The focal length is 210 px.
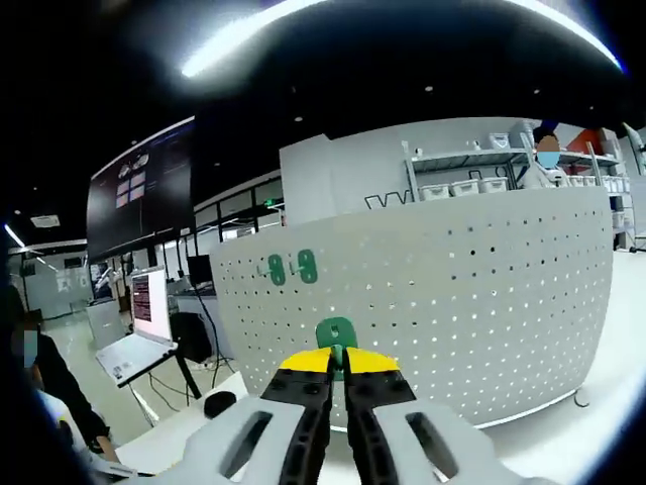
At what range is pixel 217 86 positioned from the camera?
1.455 metres

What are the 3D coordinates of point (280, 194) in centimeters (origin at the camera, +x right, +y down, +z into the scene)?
(-100.4, -97.0, 367.9)

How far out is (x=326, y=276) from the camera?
272 mm

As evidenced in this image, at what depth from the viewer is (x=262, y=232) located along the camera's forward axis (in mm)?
303

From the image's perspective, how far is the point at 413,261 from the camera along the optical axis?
232 mm

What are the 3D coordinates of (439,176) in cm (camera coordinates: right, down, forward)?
(131.5, -91.2, 237.3)

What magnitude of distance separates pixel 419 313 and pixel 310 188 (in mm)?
2866

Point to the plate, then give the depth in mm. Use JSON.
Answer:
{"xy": [464, 313], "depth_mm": 213}

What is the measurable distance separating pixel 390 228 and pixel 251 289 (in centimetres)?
23.2

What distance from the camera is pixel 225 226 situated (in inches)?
162.43

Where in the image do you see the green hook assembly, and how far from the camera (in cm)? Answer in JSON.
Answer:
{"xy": [337, 331], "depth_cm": 13.3}

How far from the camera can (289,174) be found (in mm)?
2994

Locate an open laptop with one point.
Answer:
(136,340)

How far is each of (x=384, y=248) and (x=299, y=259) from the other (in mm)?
113

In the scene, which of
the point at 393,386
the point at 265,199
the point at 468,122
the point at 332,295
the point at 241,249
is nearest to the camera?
the point at 393,386

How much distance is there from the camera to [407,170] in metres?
2.540

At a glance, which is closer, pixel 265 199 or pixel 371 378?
pixel 371 378

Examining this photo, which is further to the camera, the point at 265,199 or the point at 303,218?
the point at 265,199

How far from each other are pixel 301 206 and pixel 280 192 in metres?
0.972

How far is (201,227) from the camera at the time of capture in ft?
14.208
